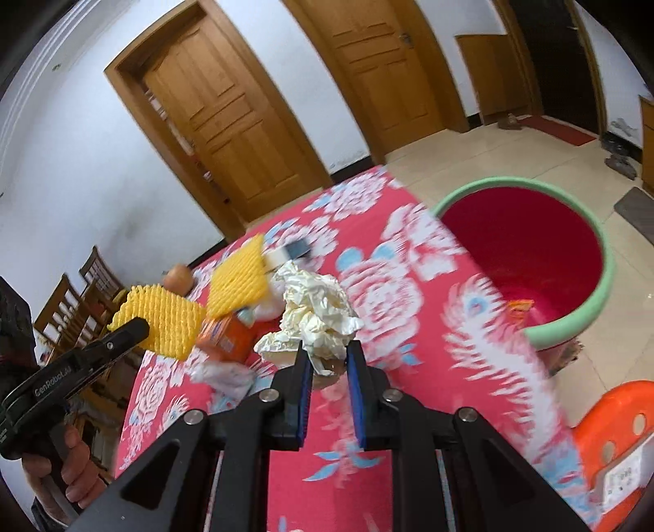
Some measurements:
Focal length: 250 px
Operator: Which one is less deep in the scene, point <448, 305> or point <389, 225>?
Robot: point <448, 305>
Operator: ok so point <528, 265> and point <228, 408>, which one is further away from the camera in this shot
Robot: point <528, 265>
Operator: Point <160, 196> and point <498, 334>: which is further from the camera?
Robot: point <160, 196>
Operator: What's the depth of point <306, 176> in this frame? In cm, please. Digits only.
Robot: 193.5
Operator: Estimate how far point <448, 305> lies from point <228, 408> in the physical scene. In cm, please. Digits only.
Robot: 22.7
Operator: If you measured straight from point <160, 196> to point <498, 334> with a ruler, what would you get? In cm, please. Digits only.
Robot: 215.5
